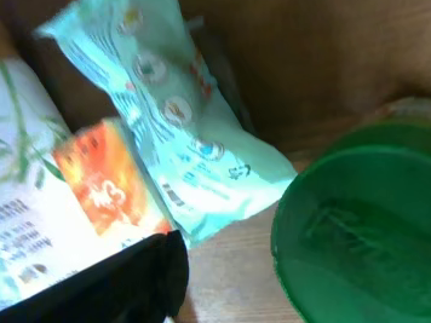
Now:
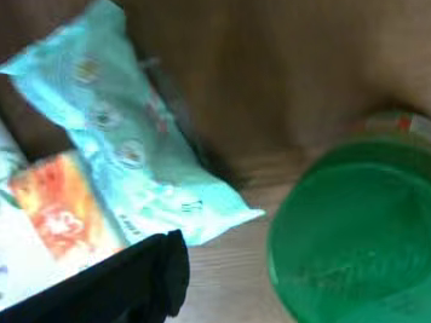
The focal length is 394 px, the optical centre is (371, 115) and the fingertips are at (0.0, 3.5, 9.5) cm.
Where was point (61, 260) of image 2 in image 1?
[103, 234]
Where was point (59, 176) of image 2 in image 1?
[102, 143]
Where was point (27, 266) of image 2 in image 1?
[70, 240]
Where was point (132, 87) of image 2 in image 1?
[176, 40]
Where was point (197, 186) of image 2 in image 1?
[245, 149]
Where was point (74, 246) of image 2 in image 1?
[117, 218]
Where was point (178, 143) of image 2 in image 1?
[223, 107]
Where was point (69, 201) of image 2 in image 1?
[112, 170]
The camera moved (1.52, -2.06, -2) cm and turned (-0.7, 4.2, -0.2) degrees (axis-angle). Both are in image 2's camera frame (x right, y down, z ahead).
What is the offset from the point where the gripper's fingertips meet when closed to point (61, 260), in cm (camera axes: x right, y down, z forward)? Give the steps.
Same point in image 1: (103, 234)
Lens distortion: small
Corrected for the turn = (103, 234) rotated by (0.7, -4.2, 0.2) degrees = (59, 234)
Shift in y = 234 - 260 = -26 px
Pixels from centre = 234 - 115 = 119 px
Depth = (focal length · move down - pixels from centre · move ahead) / shift = (394 · (-2.06) - 119 · (-2)) / (-26) = (-811.64 - (-238)) / (-26) = -573.64 / (-26) = 22.1 cm
Right of the camera ≈ -17.7 cm
Down from the camera ≈ 8.2 cm
From the fingertips = (right, down, depth) - fingertips = (-17.7, 8.2, 22.1) - (0.0, 3.5, 9.5) = (-17.7, 4.7, 12.6) cm
Would the fingertips close on that exact spot? no
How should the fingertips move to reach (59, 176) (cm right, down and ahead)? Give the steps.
Same point in image 1: (102, 143)
Lens distortion: small
Corrected for the turn = (102, 143) rotated by (0.7, -4.2, 0.2) degrees = (57, 139)
Shift in y = 139 - 176 = -37 px
Pixels from centre = 139 - 115 = 24 px
Depth = (focal length · move down - pixels from centre · move ahead) / shift = (394 · (-2.06) - 24 · (-2)) / (-37) = (-811.64 - (-48)) / (-37) = -763.64 / (-37) = 20.6 cm
Right of the camera ≈ -16.5 cm
Down from the camera ≈ 3.2 cm
From the fingertips = (right, down, depth) - fingertips = (-16.5, 3.2, 20.6) - (0.0, 3.5, 9.5) = (-16.5, -0.3, 11.1) cm
Would the fingertips close on that exact spot? no
